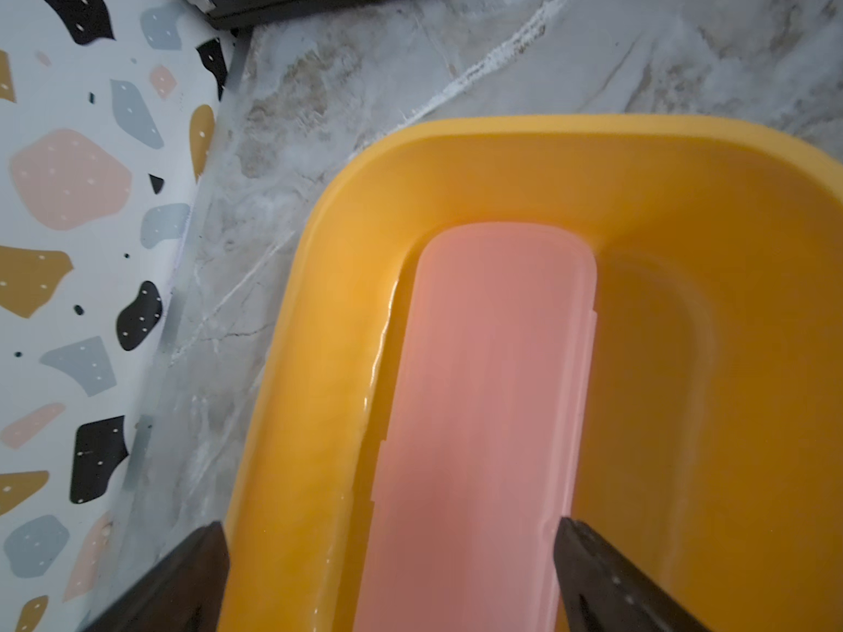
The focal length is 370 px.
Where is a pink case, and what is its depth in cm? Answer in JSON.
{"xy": [479, 451], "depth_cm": 14.7}
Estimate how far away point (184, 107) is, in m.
0.288
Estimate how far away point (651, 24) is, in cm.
16.7
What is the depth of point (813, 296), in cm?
9.5
